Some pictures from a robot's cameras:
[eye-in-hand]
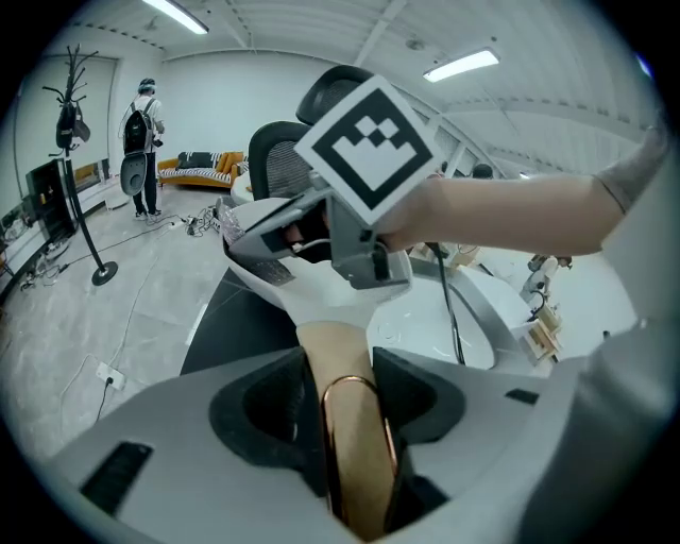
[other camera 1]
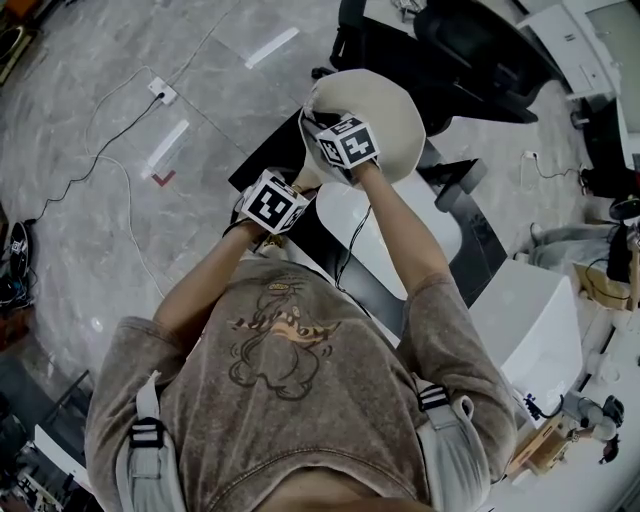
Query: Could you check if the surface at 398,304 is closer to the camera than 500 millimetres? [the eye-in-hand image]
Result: yes
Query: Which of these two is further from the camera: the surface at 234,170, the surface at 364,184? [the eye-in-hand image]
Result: surface at 234,170
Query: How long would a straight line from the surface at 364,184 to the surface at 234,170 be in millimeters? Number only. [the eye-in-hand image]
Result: 3057
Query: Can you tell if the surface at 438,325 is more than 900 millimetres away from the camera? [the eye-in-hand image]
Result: no
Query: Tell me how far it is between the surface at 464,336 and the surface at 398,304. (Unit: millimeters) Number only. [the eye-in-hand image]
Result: 206
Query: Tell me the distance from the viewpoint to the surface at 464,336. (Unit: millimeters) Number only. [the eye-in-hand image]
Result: 335
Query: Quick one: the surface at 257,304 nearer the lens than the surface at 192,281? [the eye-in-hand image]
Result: yes
